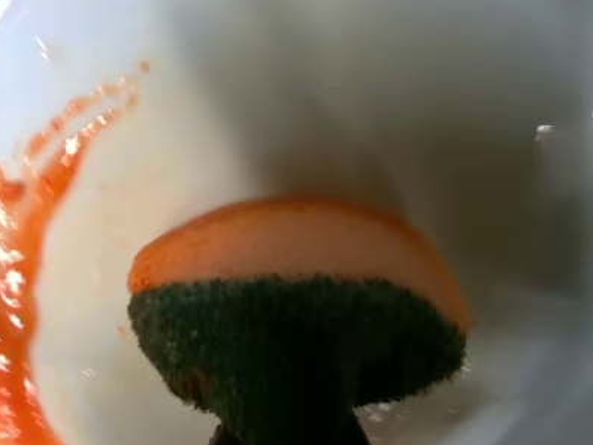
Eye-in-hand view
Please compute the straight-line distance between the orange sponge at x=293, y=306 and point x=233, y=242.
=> 1.6 cm
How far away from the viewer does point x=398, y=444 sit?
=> 12.0 cm
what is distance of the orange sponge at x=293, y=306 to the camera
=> 7.4 cm
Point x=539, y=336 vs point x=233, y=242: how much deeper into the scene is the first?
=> 3.6 cm
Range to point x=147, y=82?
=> 7.7 cm
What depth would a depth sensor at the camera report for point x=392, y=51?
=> 8.4 cm
